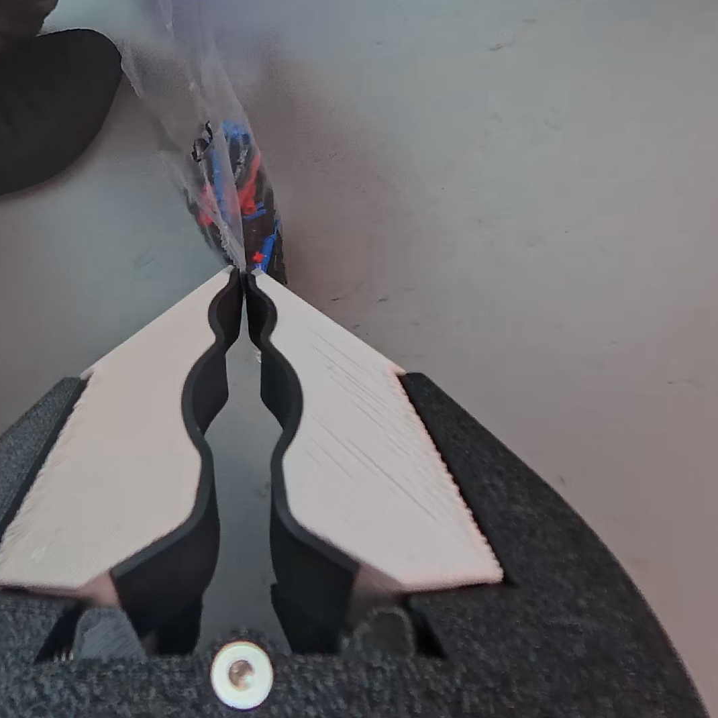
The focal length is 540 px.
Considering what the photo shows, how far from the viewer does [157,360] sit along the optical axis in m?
0.094

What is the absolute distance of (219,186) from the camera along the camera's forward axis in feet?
0.478

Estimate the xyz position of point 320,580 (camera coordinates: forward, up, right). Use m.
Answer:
(0.073, -0.029, -0.006)

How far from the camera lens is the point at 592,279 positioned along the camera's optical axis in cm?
18.8

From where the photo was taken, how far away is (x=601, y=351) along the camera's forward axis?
177 millimetres

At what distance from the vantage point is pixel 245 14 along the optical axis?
298mm

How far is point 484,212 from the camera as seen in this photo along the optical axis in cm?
20.7

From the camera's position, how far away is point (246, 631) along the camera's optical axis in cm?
15.5

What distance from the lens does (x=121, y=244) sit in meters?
0.233

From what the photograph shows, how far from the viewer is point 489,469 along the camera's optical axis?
3.36 inches
